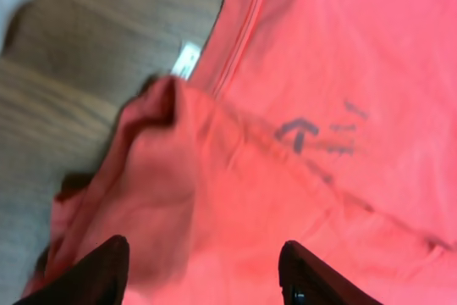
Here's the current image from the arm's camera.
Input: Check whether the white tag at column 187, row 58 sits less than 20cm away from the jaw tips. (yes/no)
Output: yes
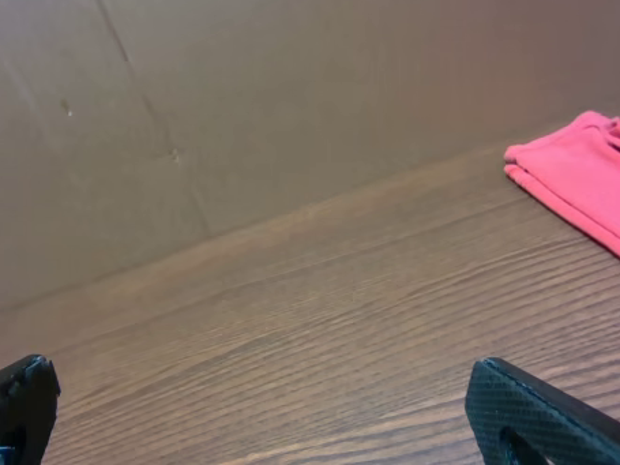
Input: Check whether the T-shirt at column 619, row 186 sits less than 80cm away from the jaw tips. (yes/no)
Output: yes
